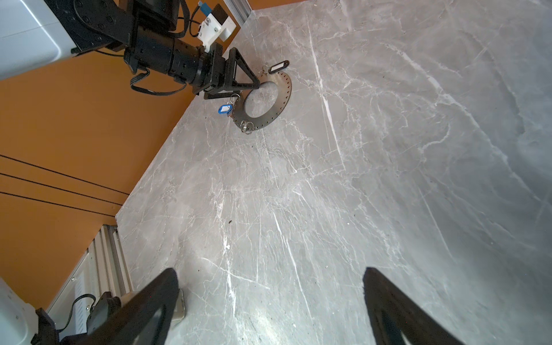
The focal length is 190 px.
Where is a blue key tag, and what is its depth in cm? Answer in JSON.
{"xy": [223, 109], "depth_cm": 46.0}
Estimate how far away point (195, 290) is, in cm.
30.4
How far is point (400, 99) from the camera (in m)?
0.25
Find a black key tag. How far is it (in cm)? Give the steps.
Position in the image: (279, 66)
Endpoints: (267, 72), (289, 62)
Size in the image = √((289 - 267)² + (72 - 62)²) = 24 px
Actual size ≈ 5.0 cm
Distance from the camera = focal length · actual size / size in the image = 190 · 5.0 / 24 = 39.6 cm
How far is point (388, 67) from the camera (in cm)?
28.0
